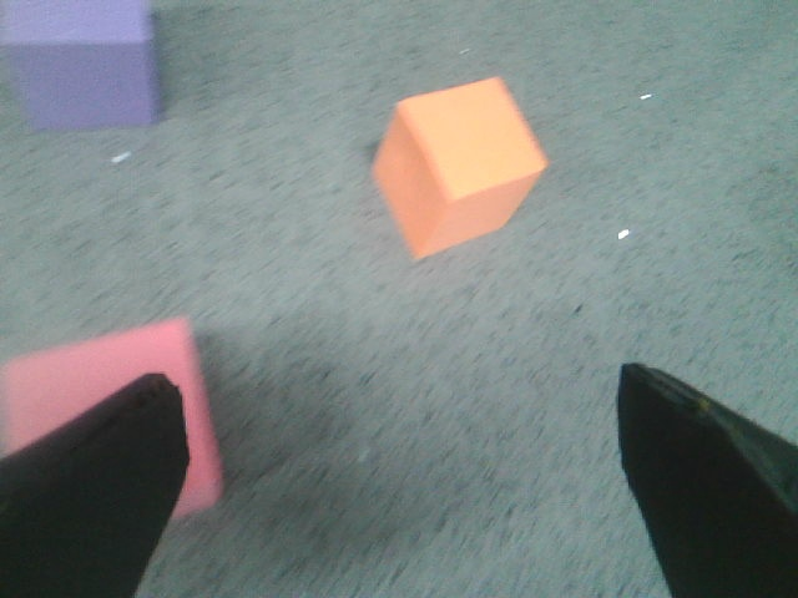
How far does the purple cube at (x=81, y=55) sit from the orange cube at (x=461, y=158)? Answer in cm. 17.9 cm
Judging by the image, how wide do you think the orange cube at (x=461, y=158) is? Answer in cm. 8.6 cm
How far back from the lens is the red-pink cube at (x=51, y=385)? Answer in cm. 20.8 cm
